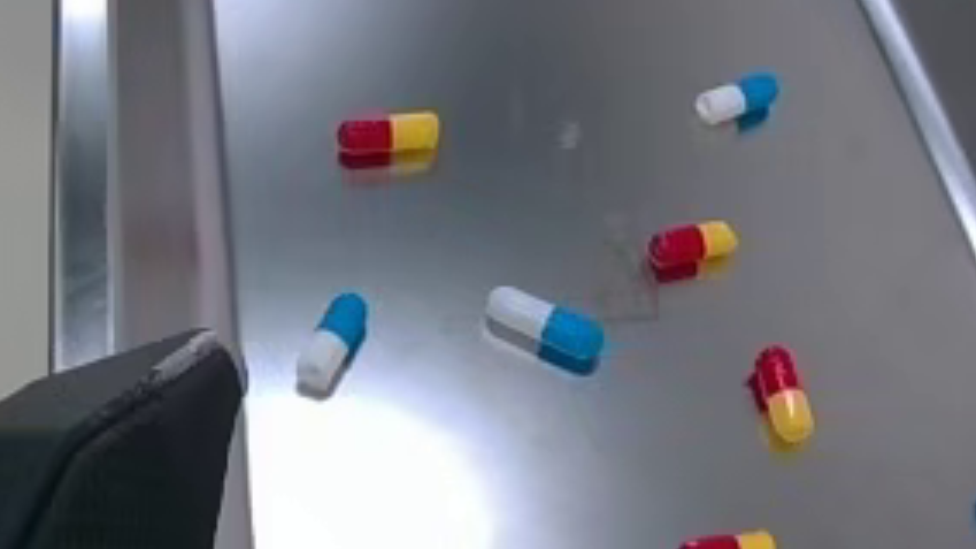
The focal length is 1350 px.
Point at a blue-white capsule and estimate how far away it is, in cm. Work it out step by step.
Position in the image: (539, 329)
Edges: (487, 308), (603, 354)
Size in the image = sqrt((603 - 487)^2 + (354 - 308)^2) = 125 px
True size: about 2.4 cm
Distance from the camera = focal length * true size / size in the image = 1350 * 2.4 / 125 = 25.9 cm
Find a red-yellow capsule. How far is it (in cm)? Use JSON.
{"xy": [688, 250], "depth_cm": 26.9}
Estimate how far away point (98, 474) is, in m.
0.074
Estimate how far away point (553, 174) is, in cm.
28.2
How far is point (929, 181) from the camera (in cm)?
29.9
